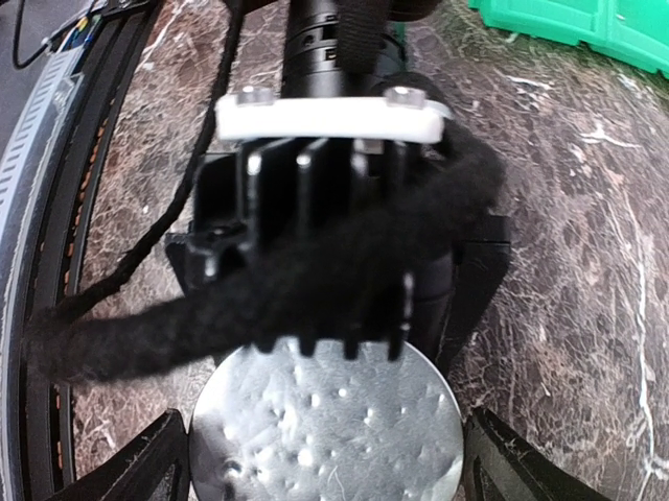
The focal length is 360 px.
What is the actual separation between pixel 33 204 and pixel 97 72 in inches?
5.38

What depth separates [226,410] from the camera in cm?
9.4

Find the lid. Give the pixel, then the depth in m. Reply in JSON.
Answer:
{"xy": [326, 432], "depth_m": 0.092}

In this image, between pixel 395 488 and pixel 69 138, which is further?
pixel 69 138

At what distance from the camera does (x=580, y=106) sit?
0.221m

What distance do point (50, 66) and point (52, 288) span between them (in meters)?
0.256

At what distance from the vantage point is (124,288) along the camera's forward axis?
0.176m

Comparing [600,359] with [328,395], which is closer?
[328,395]

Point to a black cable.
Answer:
(262,303)

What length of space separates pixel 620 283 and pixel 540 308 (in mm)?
68

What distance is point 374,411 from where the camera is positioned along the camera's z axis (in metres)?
0.094

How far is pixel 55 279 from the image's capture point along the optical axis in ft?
0.589

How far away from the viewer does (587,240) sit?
0.588ft

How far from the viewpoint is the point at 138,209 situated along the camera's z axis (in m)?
0.194

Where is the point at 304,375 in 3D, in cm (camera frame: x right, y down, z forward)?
(-0.6, 3.5, 9.7)

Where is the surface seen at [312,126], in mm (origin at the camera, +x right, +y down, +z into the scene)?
(-2, -19, 52)

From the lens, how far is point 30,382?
0.507 ft

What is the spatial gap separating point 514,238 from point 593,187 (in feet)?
0.277

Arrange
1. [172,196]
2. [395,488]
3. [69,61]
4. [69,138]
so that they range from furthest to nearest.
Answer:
[69,61] → [69,138] → [172,196] → [395,488]
